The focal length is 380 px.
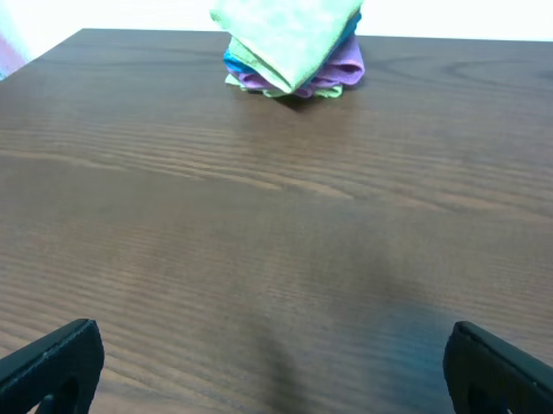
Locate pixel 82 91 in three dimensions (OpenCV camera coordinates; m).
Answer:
(-0.258, -0.154, 0.490)

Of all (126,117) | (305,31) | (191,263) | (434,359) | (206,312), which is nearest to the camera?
(434,359)

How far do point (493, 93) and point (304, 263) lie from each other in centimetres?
31.7

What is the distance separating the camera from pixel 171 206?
326 millimetres

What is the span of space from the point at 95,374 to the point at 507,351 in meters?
0.095

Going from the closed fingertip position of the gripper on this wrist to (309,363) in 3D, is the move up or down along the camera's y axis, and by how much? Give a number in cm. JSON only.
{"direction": "down", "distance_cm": 6.1}

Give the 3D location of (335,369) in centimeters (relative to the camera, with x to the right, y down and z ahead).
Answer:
(3.5, 9.6, 22.1)

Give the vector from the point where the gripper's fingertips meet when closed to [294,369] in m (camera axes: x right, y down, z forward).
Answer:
(0.013, 0.063, 0.127)

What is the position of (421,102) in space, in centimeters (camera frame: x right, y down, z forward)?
(16.0, -11.6, 41.7)

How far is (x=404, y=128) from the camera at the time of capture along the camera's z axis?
38.5cm

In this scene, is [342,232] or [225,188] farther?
[225,188]

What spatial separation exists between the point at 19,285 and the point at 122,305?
8.8 centimetres

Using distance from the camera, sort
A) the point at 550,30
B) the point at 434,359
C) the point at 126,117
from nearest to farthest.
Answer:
the point at 434,359 < the point at 126,117 < the point at 550,30

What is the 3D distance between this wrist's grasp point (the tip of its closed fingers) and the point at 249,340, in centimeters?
15.1

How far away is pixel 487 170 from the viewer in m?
0.333

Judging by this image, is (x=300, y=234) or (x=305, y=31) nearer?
(x=300, y=234)

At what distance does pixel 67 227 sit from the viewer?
31.7 centimetres

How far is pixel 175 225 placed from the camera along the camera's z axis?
1.019ft

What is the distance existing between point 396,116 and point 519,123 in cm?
11.9

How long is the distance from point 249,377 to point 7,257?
0.225 meters

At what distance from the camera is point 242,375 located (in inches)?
8.74

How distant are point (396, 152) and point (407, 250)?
0.388 ft

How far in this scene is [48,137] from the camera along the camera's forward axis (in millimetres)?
416

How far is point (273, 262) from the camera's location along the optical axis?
278mm

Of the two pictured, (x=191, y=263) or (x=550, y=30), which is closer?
(x=191, y=263)

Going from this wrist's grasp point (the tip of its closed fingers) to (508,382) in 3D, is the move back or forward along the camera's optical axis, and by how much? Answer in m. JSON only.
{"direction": "back", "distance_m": 0.024}

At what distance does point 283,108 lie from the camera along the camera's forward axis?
0.426 meters
